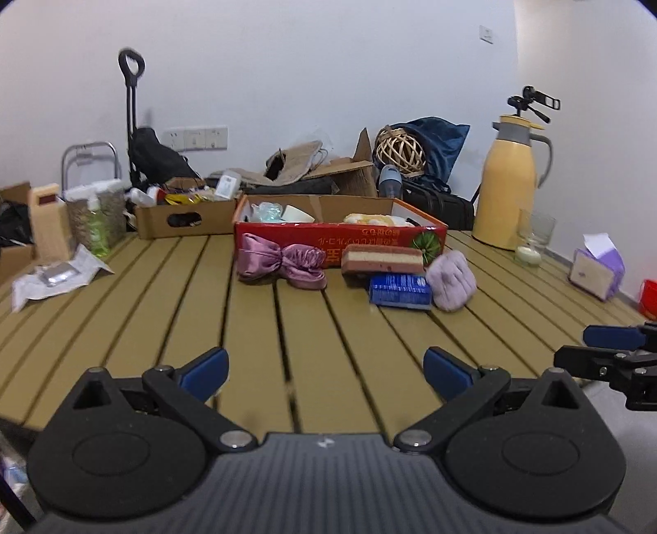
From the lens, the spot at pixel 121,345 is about 24.8 centimeters away.
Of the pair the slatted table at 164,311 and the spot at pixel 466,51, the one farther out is the spot at pixel 466,51.
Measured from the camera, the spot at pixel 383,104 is 108.1 centimeters away.
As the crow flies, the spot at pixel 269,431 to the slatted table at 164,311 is 20.3 centimeters.
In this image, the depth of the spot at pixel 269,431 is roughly 18.7 centimeters.
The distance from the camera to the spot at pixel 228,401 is 21.0 centimeters.
